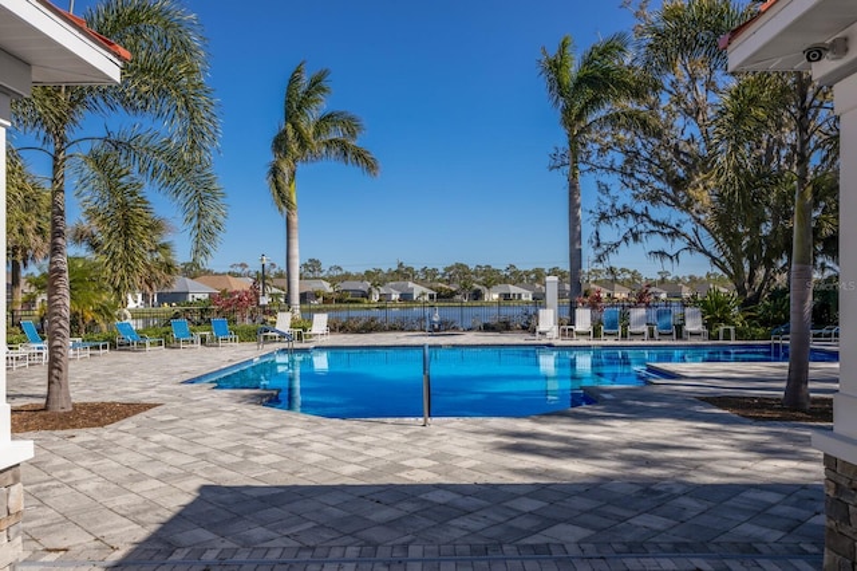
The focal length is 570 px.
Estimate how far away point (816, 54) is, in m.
2.879
